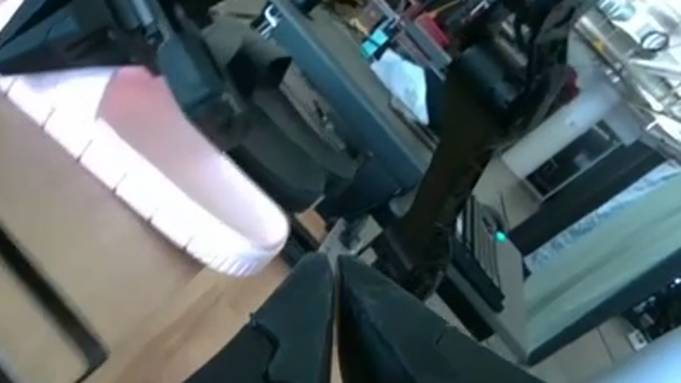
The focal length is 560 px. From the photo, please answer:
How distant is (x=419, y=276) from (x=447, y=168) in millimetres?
164

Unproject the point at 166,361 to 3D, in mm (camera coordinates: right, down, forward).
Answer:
(-147, 142, 457)

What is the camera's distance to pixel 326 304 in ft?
0.27

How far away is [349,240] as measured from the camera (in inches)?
37.09

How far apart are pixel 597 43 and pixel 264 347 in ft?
16.57

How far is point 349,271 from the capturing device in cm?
9.7

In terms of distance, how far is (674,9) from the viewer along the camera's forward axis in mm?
4350

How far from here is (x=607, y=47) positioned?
4.53 m

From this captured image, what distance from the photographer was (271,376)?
0.06 metres

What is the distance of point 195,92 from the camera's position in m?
0.23

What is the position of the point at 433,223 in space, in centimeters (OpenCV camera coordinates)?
(9.3, 3.2, 58.7)

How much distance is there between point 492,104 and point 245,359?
0.42 metres

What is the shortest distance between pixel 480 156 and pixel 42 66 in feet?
1.16

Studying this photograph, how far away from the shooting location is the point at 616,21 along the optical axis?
4496 mm

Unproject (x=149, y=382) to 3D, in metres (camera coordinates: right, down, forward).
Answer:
(-0.152, 0.151, 0.429)

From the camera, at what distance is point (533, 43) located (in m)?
0.42

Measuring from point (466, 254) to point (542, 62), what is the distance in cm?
60.9
